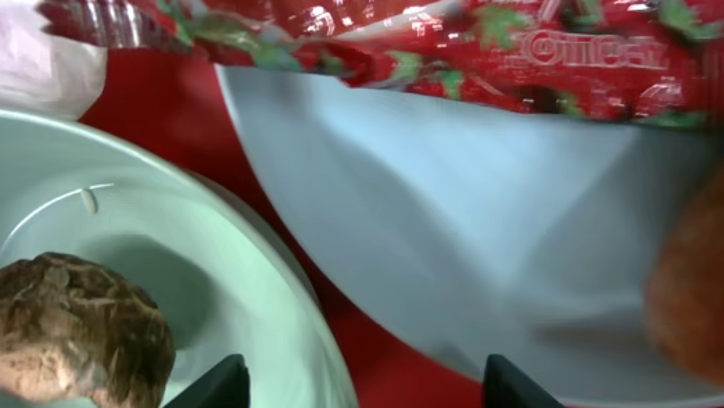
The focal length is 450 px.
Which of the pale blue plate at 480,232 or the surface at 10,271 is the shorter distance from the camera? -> the surface at 10,271
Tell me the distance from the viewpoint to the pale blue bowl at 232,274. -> approximately 112 mm
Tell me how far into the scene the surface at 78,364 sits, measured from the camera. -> approximately 82 mm
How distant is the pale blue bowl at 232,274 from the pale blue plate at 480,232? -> approximately 62 mm
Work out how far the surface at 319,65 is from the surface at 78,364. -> approximately 71 mm
